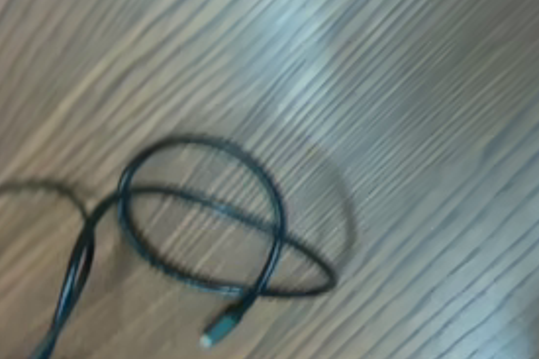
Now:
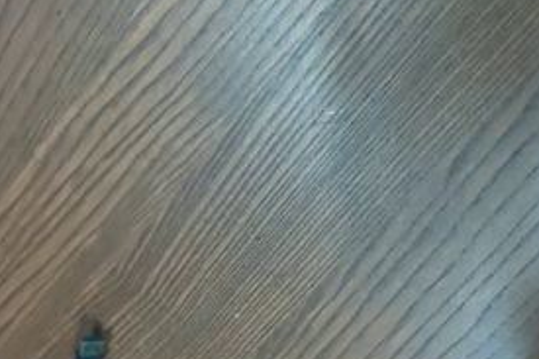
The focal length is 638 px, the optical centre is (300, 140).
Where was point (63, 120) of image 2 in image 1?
[91, 75]
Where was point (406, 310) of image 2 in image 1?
[427, 292]
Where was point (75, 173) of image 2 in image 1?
[99, 131]
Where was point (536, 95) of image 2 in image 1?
out of view
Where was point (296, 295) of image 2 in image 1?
[316, 269]
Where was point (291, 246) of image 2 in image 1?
[315, 219]
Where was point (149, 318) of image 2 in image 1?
[164, 284]
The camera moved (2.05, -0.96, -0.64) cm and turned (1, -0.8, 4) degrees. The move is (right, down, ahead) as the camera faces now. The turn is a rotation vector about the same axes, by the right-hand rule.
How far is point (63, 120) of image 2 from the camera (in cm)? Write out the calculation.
Same point in image 1: (91, 75)
Lens distortion: small
Without the rotation = (91, 75) rotated by (-1, 0.8, -4) degrees = (97, 101)
Shift in x = 97 - 63 = 34 px
Pixels from centre = 97 - 300 = -203 px
Depth = (focal length * move right - pixels from centre * move ahead) / shift = (638 * 2.05 - (-203) * (-0.64)) / 34 = (1307.9 - 129.92) / 34 = 1177.98 / 34 = 34.6 cm
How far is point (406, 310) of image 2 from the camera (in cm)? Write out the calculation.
Same point in image 1: (427, 292)
Lens distortion: small
Without the rotation = (427, 292) rotated by (-1, 0.8, -4) degrees = (448, 295)
Shift in x = 448 - 406 = 42 px
Pixels from centre = 448 - 300 = 148 px
Depth = (focal length * move right - pixels from centre * move ahead) / shift = (638 * 2.05 - 148 * (-0.64)) / 42 = (1307.9 - (-94.72)) / 42 = 1402.62 / 42 = 33.4 cm
